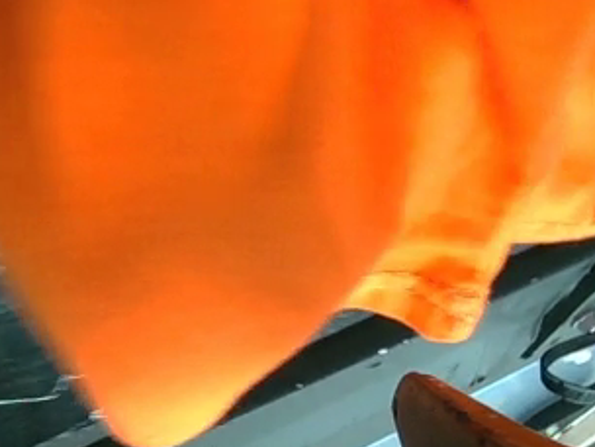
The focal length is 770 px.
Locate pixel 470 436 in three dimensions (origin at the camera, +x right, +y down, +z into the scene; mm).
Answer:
(24, 30, 110)

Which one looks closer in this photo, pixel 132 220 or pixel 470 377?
pixel 132 220

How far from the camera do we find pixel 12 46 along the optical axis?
75mm

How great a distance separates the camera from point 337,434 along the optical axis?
1.081 ft

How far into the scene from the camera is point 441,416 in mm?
123

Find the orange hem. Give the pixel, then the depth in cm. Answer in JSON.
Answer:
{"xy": [206, 104], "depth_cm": 9.1}

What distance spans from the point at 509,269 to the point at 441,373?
0.065 meters

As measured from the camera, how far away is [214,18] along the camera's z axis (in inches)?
3.35

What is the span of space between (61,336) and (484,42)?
0.073 metres

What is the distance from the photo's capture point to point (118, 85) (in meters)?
0.083

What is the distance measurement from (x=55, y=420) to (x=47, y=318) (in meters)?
0.088

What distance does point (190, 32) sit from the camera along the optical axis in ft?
0.277

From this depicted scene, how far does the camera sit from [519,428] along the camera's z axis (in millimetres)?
114

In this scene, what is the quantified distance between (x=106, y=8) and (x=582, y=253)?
27.5 cm

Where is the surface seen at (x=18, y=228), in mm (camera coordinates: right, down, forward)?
(-34, 0, 91)

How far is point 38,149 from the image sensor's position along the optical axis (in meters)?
0.084

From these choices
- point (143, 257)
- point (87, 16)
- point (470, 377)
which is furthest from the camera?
point (470, 377)

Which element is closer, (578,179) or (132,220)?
(132,220)
